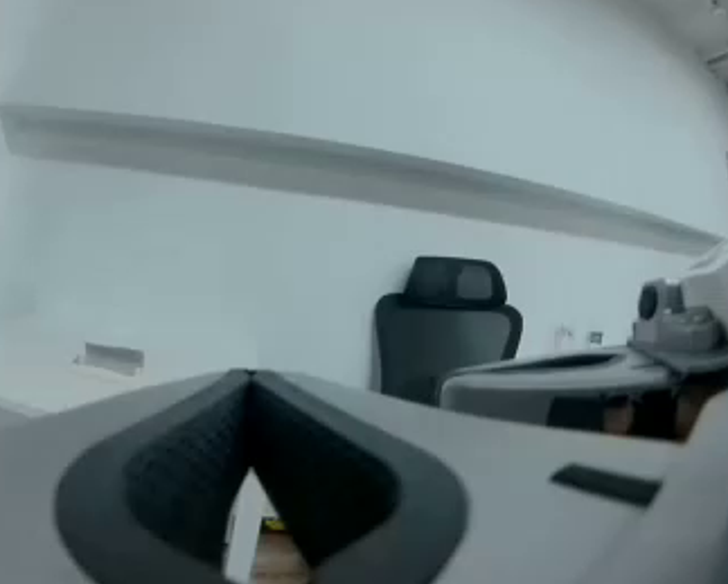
Of the point at (91, 264) and the point at (485, 77), the more remote from the camera is the point at (485, 77).
The distance from the camera to the point at (467, 255) is 140 centimetres.
The point at (397, 253) and the point at (100, 41) sit about 128 centimetres from each other.
Out of the point at (397, 253) and the point at (100, 41), closest to the camera is the point at (100, 41).
The point at (271, 102) lies at roughly 89 centimetres from the camera.
The z-distance from the camera to the point at (100, 312) is 91 centimetres.
